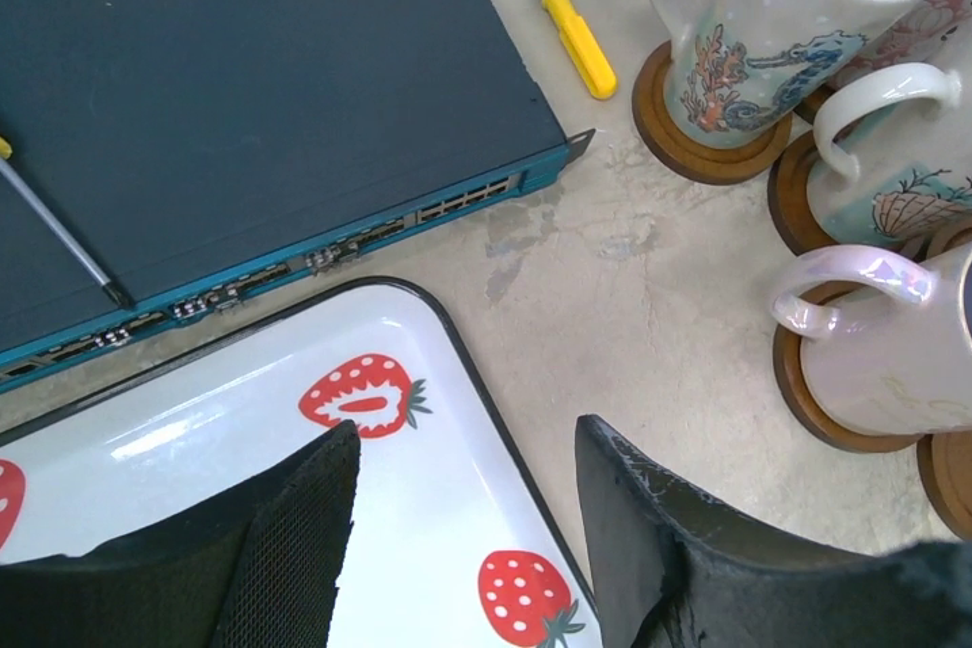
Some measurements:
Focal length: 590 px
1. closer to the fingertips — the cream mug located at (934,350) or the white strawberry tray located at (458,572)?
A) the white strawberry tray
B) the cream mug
A) the white strawberry tray
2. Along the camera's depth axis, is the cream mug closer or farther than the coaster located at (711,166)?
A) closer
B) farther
A) closer
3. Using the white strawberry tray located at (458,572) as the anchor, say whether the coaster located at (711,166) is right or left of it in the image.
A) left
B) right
B) right
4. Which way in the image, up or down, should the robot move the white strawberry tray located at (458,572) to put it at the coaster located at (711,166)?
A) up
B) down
A) up
